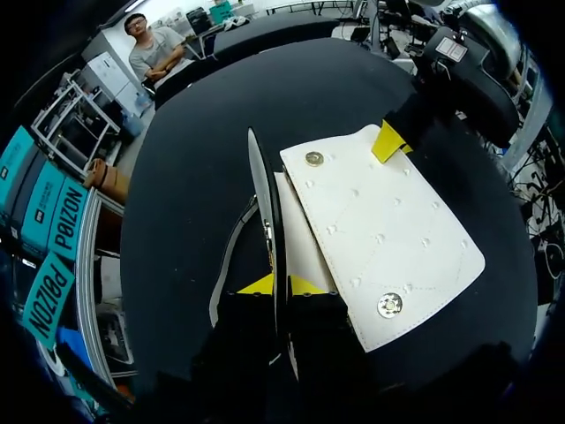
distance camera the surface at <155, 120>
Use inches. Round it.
18 in

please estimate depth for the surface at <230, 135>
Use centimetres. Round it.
29 cm

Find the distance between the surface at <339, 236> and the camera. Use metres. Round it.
0.16 m

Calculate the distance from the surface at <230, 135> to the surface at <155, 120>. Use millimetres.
396 mm

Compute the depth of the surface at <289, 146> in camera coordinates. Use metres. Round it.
0.25 m

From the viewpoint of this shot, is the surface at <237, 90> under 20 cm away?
no

